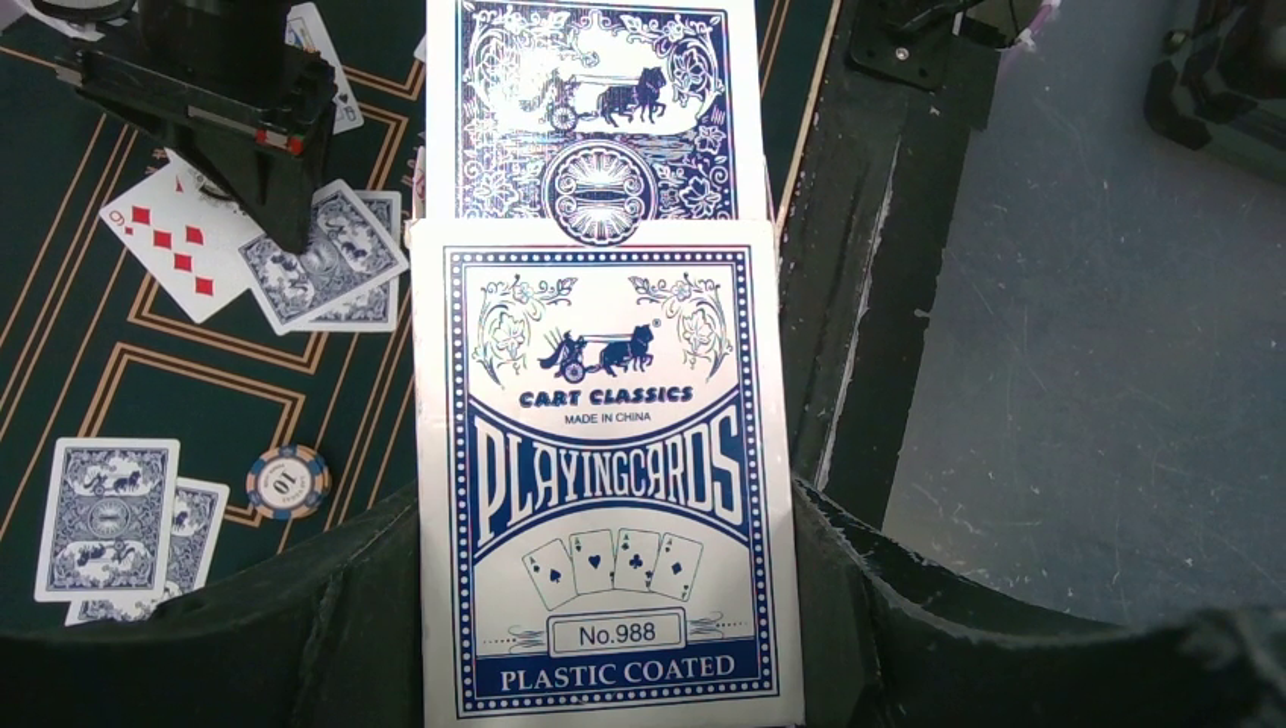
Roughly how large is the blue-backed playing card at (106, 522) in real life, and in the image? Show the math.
Real span ~ 8.6 cm
Opposite edges: (98, 598), (115, 440)
Apparent span = sqrt((115 - 98)**2 + (598 - 440)**2) = 159 px
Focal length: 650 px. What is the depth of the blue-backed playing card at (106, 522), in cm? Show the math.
Distance = focal length * real span / apparent span = 650 * 8.6 / 159 = 35.2 cm
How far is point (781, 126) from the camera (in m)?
0.45
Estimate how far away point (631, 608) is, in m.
0.07
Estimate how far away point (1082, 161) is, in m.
0.47
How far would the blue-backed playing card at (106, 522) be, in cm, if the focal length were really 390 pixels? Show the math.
Distance = focal length * real span / apparent span = 390 * 8.6 / 159 = 21.1 cm
